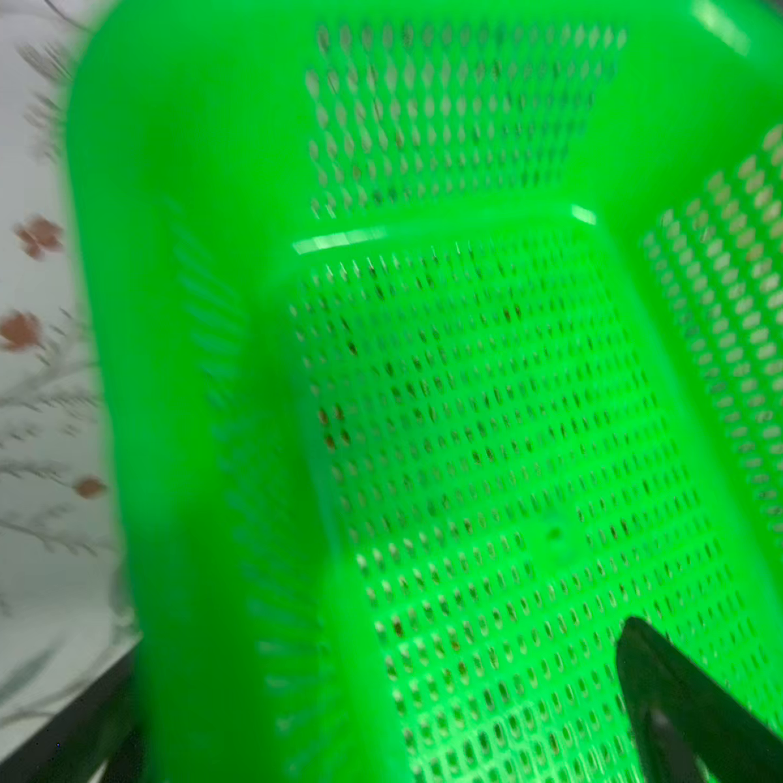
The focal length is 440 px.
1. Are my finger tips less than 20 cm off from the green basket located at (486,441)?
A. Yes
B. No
A
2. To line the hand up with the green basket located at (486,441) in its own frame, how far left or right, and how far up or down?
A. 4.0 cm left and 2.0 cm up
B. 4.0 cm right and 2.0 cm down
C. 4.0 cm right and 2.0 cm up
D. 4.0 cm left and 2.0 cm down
B
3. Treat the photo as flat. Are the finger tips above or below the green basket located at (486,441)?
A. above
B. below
B
